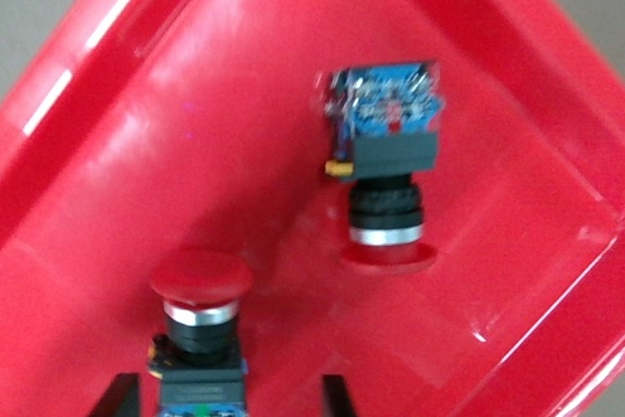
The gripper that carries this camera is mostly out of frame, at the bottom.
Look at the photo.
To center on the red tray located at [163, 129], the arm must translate left.
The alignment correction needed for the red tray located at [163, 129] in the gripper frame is 1.1 inches left and 3.6 inches up.
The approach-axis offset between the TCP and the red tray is 1.4 inches.
